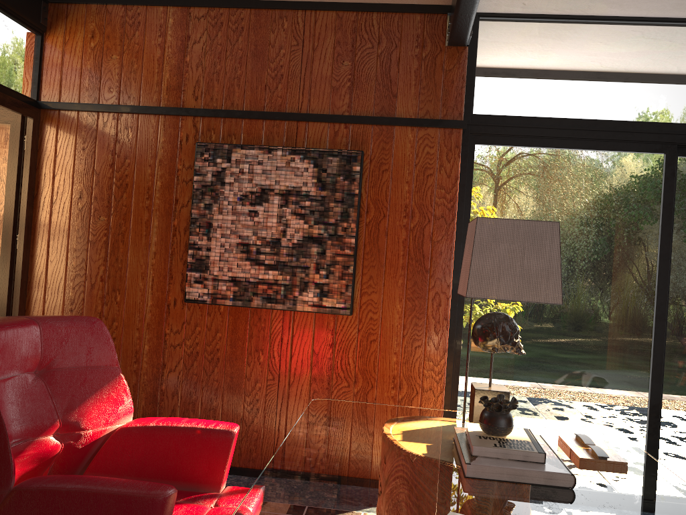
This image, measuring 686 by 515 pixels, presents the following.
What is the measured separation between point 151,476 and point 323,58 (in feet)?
7.53

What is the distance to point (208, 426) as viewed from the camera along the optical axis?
1.80 meters

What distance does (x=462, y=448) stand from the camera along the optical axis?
1.70 meters

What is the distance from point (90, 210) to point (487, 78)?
90.9 inches

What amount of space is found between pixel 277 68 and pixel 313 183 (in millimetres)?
673

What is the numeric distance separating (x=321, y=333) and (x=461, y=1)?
1.76 metres

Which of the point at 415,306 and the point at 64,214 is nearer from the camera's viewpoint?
the point at 415,306

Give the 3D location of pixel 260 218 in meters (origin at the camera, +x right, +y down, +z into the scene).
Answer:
(-0.44, -0.21, 3.17)

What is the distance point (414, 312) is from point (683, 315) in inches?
55.6

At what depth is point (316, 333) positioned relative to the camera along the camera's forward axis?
319cm

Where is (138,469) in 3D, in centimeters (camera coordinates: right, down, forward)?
(-62, 64, 179)

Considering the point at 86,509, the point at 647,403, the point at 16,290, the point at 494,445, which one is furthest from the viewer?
the point at 16,290

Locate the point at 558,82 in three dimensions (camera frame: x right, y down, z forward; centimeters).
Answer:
(115, -93, 317)

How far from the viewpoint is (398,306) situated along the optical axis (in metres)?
3.15

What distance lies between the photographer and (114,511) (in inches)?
49.9

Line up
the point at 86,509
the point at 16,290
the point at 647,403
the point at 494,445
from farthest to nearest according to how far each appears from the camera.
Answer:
the point at 16,290 → the point at 647,403 → the point at 494,445 → the point at 86,509

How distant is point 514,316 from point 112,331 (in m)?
2.20

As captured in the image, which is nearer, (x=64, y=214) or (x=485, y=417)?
(x=485, y=417)

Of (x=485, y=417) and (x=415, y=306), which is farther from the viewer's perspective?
(x=415, y=306)

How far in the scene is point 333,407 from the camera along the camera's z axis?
7.34 ft

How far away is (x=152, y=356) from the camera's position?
3279mm

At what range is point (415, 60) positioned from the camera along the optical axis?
3163mm

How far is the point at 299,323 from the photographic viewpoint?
3.20 m
